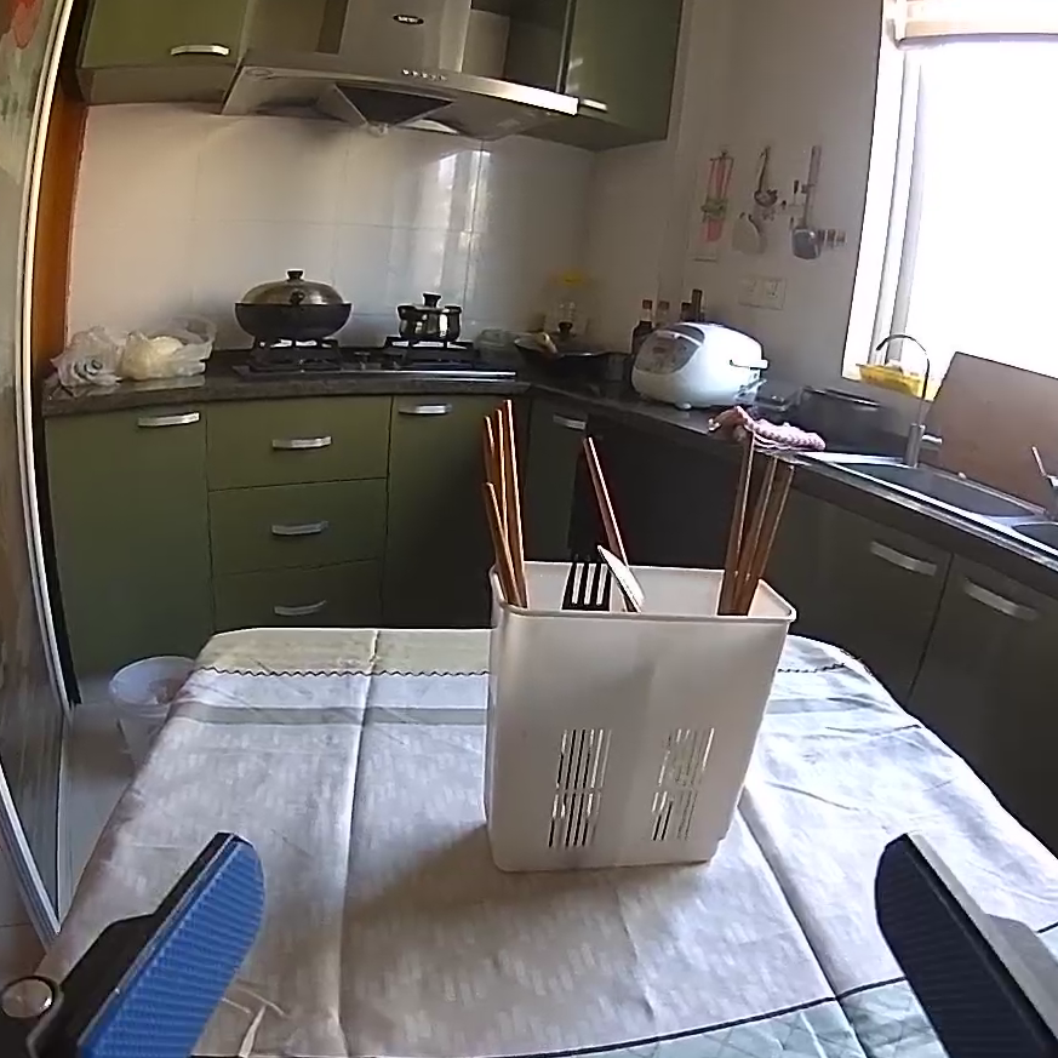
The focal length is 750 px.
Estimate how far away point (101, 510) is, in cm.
149.2
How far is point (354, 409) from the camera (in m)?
1.728
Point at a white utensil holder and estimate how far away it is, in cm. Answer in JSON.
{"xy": [635, 735], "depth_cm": 36.1}
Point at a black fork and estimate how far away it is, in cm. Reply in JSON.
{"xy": [589, 585], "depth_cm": 38.3}
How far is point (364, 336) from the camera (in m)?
2.148
